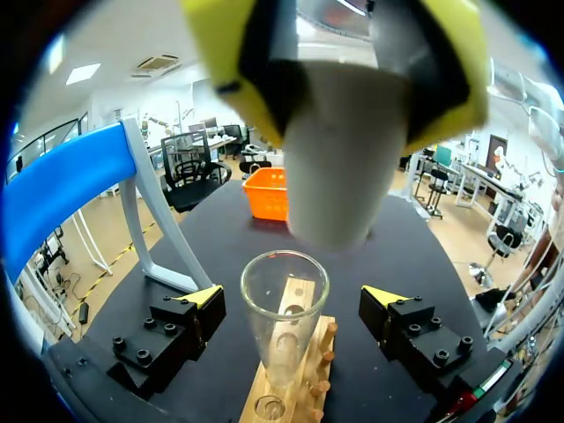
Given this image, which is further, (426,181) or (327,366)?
(426,181)

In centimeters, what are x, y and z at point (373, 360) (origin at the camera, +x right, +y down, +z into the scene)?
(10.6, 18.1, 17.3)

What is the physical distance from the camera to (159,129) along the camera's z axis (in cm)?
212.1

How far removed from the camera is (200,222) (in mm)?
437

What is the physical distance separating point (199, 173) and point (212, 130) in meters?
3.706

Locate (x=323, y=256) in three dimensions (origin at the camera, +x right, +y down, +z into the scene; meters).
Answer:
(0.064, 0.068, 0.353)

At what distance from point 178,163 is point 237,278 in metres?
1.528

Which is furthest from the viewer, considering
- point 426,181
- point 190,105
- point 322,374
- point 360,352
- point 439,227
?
point 190,105

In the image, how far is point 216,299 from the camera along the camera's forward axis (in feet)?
0.315

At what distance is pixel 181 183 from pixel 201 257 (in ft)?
4.961

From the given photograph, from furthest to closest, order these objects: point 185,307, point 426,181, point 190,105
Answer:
point 190,105, point 426,181, point 185,307

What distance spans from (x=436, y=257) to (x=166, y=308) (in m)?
0.484

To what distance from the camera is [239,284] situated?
0.287 m

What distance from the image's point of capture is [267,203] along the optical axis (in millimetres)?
424

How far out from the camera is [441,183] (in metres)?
2.041

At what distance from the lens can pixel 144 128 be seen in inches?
68.25

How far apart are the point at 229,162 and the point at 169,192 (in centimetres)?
273.5

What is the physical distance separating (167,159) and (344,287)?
5.050ft

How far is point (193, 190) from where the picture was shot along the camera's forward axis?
1.364 m

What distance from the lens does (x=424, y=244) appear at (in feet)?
1.240

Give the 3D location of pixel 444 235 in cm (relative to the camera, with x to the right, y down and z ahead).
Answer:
(185.6, 18.3, 169.4)

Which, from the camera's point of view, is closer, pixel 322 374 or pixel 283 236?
pixel 322 374

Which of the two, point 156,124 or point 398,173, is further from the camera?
point 398,173
